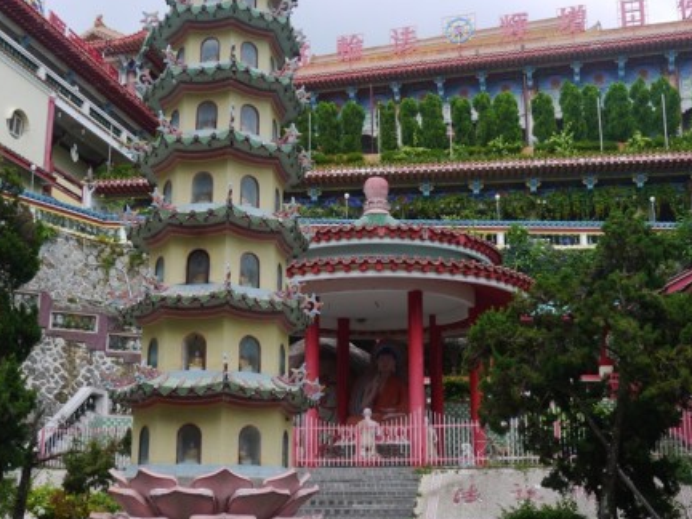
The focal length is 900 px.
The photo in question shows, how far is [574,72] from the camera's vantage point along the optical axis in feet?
163

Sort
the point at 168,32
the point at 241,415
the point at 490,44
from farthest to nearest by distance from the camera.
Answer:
the point at 490,44
the point at 168,32
the point at 241,415

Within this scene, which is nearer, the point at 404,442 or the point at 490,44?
the point at 404,442

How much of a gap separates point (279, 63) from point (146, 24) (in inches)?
74.1

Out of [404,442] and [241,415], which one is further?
[404,442]

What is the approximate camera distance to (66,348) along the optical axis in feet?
76.6

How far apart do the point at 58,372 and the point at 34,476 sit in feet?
19.6

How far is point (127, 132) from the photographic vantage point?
43.9m

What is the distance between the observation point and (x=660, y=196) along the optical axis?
1625 inches

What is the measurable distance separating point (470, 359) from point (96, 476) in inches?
261

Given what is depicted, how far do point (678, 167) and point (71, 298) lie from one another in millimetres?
28002

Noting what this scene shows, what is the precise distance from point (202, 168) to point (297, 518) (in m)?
4.59

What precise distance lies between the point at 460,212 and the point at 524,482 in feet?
81.1

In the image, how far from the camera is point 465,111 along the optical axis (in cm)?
4810

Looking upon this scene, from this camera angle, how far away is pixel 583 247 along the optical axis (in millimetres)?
34028

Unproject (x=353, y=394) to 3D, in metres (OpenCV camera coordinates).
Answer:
(0.22, 4.19, 27.72)

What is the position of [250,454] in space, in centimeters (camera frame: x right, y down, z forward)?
(-112, 229, 1049)

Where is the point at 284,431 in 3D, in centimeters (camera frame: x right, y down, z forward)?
(-76, 212, 1100)

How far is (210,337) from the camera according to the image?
1074 centimetres

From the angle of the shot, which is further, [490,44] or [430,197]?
[490,44]

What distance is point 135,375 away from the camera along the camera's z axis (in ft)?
35.5

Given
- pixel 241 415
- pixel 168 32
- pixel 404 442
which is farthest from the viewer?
pixel 404 442

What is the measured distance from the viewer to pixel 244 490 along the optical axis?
894 cm
